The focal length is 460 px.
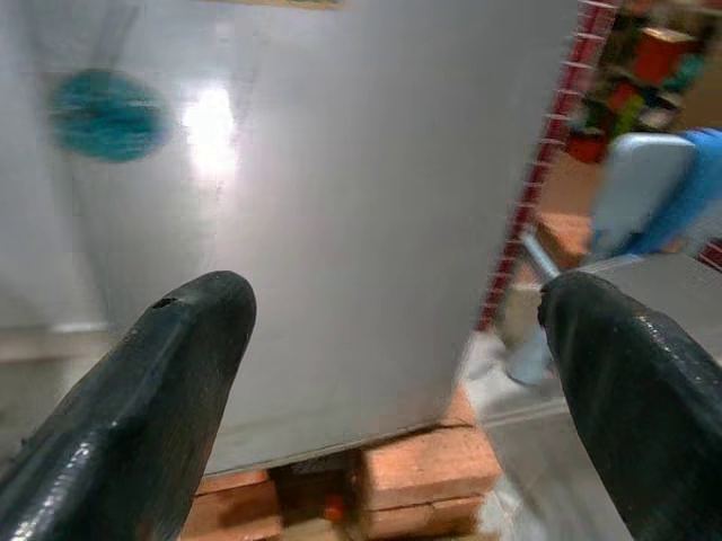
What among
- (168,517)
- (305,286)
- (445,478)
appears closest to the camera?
(168,517)

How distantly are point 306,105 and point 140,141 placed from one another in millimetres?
125

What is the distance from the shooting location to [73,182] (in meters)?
0.334

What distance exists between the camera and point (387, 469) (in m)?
0.683

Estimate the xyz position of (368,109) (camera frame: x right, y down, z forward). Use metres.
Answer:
(0.006, -0.129, 0.378)

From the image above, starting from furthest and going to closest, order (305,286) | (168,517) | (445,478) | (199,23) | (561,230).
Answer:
(561,230) → (445,478) → (305,286) → (199,23) → (168,517)

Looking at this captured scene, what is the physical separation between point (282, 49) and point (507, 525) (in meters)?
0.866

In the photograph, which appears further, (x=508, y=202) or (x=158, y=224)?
(x=508, y=202)

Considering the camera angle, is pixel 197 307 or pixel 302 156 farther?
pixel 302 156

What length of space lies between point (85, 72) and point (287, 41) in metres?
0.135

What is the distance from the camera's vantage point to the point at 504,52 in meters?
0.395

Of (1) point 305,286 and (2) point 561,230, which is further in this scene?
(2) point 561,230

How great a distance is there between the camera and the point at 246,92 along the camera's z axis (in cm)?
33.7

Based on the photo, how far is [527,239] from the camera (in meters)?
1.109

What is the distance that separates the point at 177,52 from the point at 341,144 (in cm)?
14.0

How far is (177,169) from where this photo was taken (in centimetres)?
35.2

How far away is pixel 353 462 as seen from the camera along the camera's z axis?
78.9cm

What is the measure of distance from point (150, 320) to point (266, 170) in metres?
0.320

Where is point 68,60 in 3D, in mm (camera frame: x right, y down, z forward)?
(-187, -131, 290)

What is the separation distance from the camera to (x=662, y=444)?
0.066 meters

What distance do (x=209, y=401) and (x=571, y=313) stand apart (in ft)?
0.235

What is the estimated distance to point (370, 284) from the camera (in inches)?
19.49

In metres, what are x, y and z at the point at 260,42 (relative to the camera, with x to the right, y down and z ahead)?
(-0.071, -0.157, 0.320)
